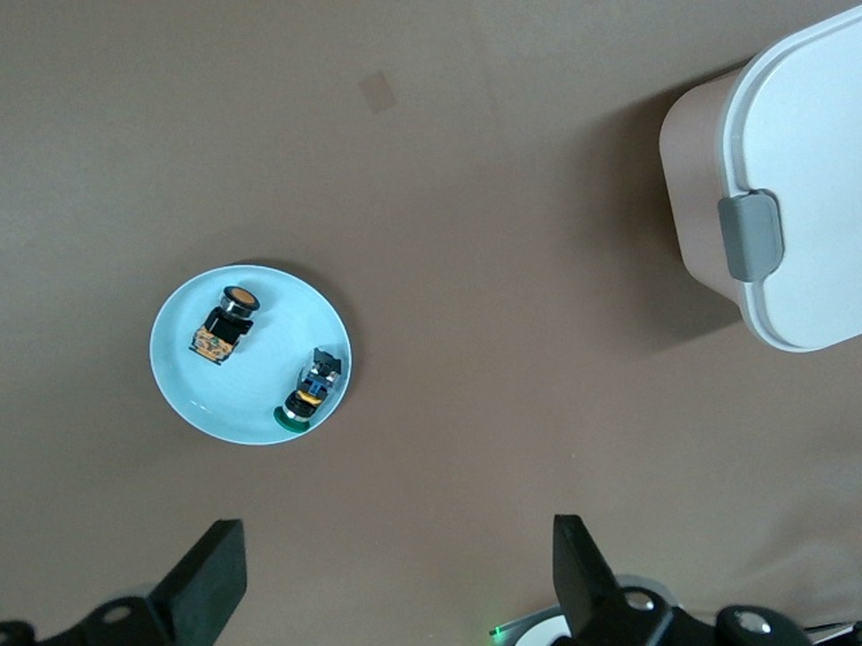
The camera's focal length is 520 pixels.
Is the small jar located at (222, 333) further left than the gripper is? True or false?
True.
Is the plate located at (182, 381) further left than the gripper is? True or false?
True.
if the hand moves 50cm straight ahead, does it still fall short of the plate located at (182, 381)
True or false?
False.
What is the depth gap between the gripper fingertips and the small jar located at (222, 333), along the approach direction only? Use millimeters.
Looks like 311mm.
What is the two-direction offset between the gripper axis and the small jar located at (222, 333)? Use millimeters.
You'd move 183mm left and 31mm up.
